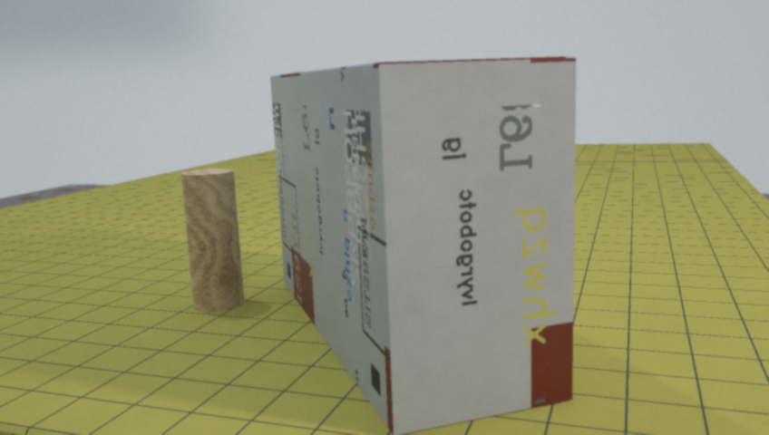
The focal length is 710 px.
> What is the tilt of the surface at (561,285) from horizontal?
90 degrees.
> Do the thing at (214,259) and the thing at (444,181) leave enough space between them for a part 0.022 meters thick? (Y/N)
Y.
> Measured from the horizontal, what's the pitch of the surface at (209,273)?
90 degrees.
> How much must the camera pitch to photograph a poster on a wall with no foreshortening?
11 degrees.
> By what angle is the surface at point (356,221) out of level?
90 degrees.
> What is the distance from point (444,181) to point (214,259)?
0.217 meters.
